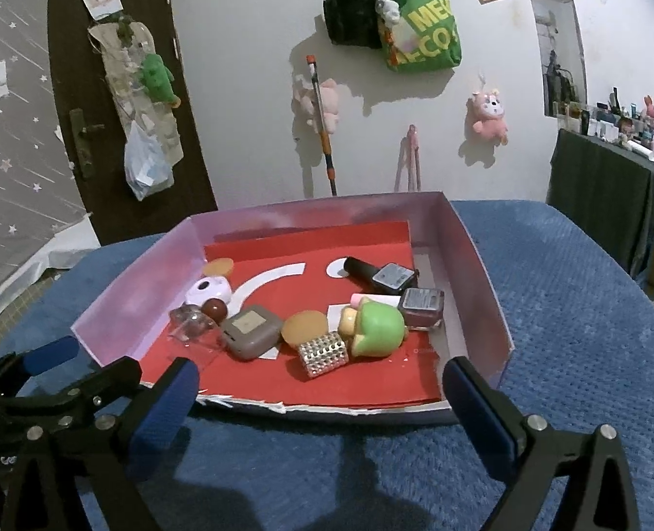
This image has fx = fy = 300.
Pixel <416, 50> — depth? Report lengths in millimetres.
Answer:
The range from the camera to pixel <416, 50> is 889 mm.
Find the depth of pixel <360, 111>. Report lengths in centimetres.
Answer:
The range from the camera to pixel <360, 111> is 119.8 cm.
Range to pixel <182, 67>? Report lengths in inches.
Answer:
The estimated depth of pixel <182, 67> from the camera is 45.2 in.
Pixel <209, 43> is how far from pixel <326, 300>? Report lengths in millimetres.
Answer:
A string stretched from pixel <326, 300> to pixel <209, 43> would measure 1483 mm.
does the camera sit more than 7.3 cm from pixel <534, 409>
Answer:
Yes.
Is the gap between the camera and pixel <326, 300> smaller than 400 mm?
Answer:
Yes.
